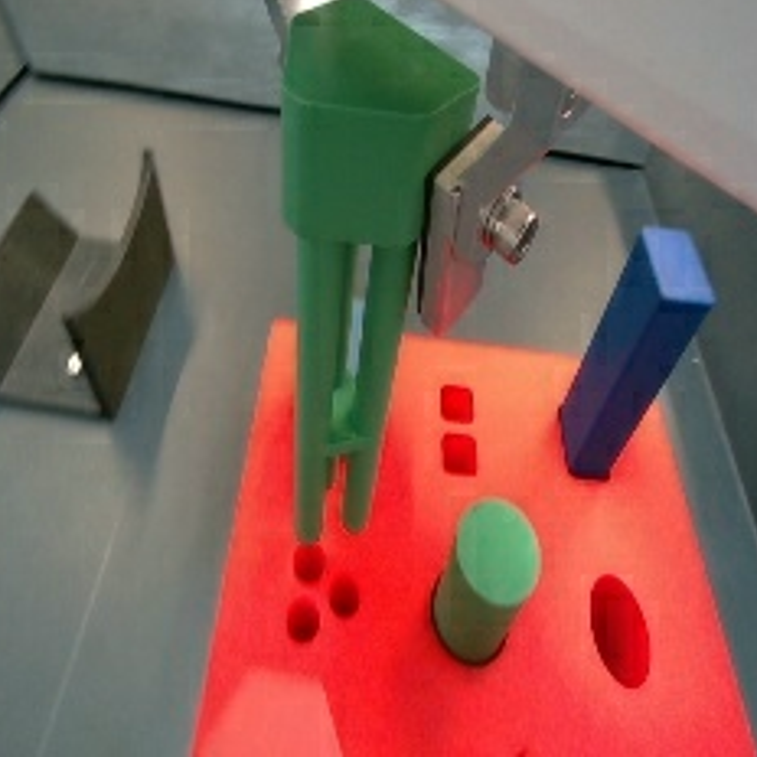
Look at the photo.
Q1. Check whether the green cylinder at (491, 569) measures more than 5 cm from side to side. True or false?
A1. false

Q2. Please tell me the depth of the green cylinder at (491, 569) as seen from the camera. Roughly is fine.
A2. It's roughly 19 cm from the lens.

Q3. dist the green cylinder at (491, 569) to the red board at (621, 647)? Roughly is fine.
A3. About 11 cm, straight-line.

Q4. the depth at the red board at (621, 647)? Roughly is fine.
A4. About 25 cm.

